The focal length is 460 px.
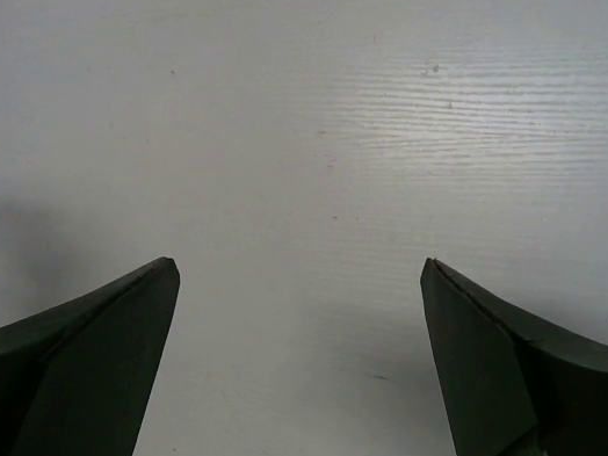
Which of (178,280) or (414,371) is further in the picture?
(414,371)

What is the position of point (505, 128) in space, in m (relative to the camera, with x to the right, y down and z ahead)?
(0.104, -0.051, 0.229)

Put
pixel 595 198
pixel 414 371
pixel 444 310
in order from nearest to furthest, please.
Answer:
pixel 444 310 < pixel 595 198 < pixel 414 371

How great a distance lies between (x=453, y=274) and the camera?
0.422ft

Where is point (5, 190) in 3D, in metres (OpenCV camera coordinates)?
(-0.273, -0.034, 0.420)

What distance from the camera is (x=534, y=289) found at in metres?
0.224

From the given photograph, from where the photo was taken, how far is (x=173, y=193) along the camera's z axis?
330mm

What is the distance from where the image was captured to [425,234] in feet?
0.816

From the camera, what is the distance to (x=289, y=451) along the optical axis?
290 mm

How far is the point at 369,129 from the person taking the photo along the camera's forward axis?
0.262 metres

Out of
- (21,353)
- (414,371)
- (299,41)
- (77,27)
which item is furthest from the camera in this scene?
(77,27)

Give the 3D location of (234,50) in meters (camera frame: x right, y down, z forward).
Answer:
(-0.046, -0.119, 0.303)

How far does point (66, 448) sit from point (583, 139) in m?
0.235

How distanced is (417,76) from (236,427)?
0.251 meters

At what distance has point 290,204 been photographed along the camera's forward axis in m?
0.286

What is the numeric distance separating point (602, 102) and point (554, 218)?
2.33 inches

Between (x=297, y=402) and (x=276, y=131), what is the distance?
0.561 feet

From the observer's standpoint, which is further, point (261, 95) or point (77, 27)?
point (77, 27)

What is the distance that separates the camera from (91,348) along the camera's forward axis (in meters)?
0.096

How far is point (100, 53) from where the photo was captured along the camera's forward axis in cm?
36.1

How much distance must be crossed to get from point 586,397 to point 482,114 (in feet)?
0.658

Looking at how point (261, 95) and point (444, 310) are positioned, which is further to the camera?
point (261, 95)

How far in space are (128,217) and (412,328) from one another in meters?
0.227
